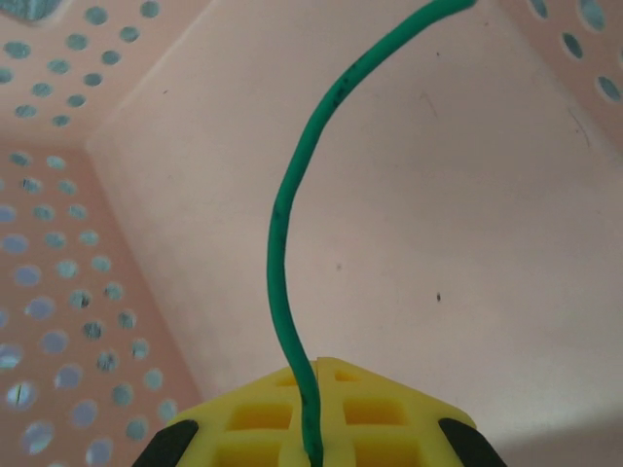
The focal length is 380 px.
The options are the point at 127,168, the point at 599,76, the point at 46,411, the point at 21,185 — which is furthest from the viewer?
the point at 127,168

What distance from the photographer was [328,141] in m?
0.153

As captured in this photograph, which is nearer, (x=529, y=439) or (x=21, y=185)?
(x=529, y=439)

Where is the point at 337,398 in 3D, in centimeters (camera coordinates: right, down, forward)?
(0.5, 3.1, 7.1)

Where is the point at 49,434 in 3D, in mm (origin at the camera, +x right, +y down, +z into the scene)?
(-96, 73, 137)

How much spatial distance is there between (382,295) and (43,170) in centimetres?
16.6

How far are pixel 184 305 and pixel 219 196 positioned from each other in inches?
2.26

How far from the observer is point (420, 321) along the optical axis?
0.143m

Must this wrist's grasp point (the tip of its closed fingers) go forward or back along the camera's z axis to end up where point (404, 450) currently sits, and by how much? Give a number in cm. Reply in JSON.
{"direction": "back", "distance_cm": 3.4}

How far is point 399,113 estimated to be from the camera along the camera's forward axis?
140 mm

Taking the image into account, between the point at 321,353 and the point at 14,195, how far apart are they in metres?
0.149

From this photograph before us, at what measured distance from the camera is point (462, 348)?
0.137m

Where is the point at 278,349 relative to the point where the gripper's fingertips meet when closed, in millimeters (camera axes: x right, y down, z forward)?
(-16, 15, 73)

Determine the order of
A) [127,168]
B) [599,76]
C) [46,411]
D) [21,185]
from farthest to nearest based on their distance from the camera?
1. [127,168]
2. [21,185]
3. [46,411]
4. [599,76]

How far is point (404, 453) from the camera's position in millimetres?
59

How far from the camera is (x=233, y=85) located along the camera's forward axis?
0.169 m

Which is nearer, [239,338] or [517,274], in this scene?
[517,274]

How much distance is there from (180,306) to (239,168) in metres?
0.075

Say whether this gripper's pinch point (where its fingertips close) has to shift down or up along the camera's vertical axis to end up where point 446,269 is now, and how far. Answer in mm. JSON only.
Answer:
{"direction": "up", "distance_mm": 23}

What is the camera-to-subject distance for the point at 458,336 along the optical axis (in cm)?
13.7

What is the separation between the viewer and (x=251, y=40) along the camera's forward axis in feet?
0.540

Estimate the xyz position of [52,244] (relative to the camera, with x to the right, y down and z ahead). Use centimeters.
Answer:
(-11.6, 0.5, 16.7)

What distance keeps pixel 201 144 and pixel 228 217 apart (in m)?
0.037

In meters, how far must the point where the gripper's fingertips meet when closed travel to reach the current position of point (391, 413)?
0.027

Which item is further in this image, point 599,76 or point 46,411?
point 46,411

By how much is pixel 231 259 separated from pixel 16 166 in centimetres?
10.4

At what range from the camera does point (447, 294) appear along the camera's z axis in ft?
0.454
